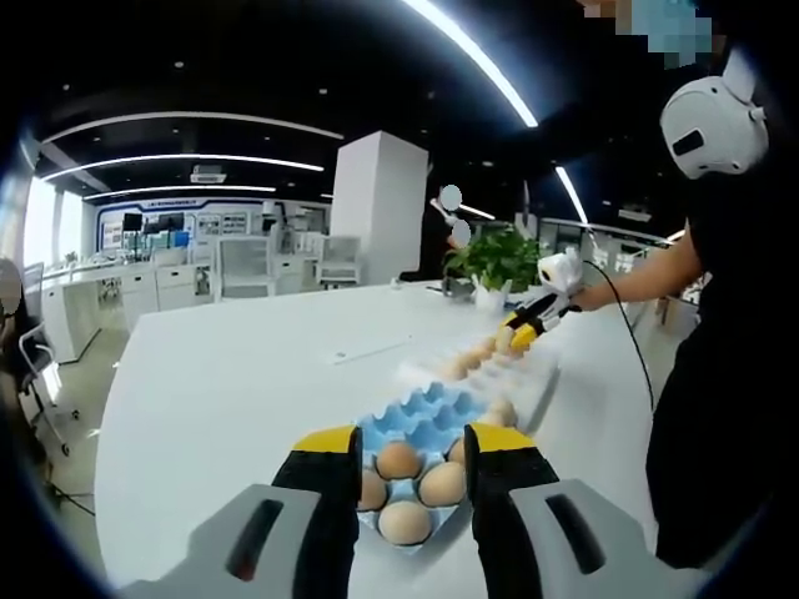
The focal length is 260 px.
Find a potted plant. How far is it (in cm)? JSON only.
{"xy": [501, 261], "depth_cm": 90.1}
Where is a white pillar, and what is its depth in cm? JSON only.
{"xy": [381, 169], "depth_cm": 318.3}
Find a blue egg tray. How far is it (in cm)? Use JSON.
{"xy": [428, 421], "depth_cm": 28.6}
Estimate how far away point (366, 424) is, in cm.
27.8
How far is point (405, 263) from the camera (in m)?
3.73
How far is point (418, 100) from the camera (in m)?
2.55
